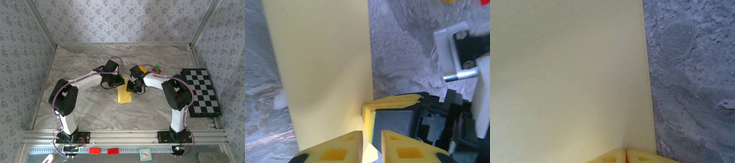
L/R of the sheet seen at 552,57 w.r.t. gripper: left
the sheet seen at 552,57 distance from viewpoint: 9.0 centimetres
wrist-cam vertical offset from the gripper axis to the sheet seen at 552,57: up 4.2 centimetres
